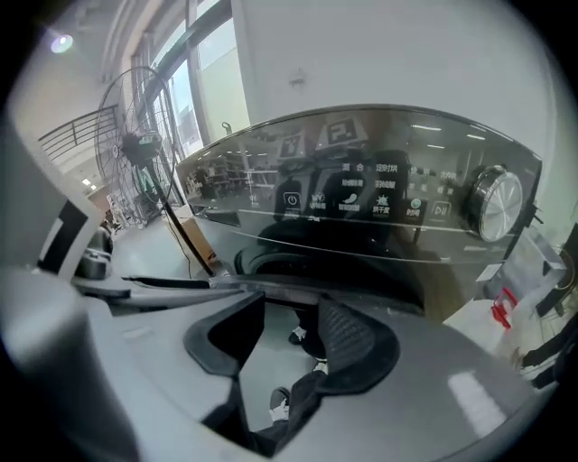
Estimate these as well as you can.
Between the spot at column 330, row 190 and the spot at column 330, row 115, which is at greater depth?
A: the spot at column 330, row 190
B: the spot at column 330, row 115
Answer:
A
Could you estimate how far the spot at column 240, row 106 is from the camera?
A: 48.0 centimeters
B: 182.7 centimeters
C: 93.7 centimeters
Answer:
C
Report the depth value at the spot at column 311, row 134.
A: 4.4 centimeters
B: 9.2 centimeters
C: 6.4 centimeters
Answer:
B
